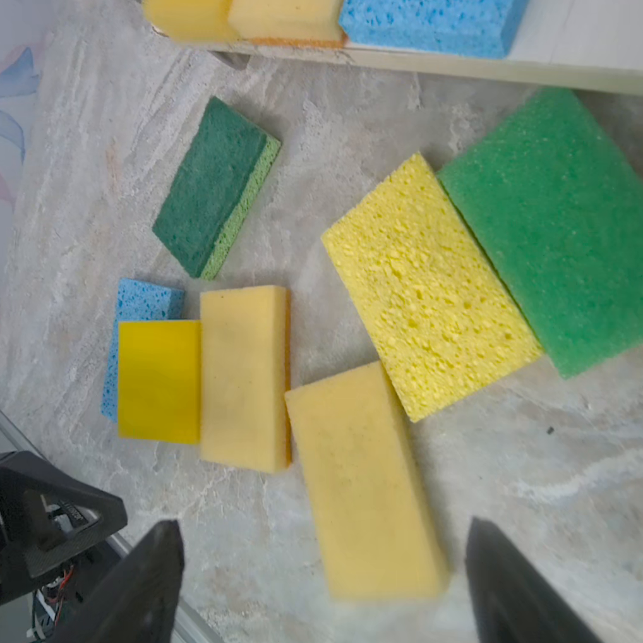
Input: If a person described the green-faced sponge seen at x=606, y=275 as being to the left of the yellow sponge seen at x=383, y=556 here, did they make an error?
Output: Yes
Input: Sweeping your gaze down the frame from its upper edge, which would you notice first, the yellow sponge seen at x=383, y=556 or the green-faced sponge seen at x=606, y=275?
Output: The green-faced sponge
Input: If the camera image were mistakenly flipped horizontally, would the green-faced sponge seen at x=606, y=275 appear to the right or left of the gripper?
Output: Left
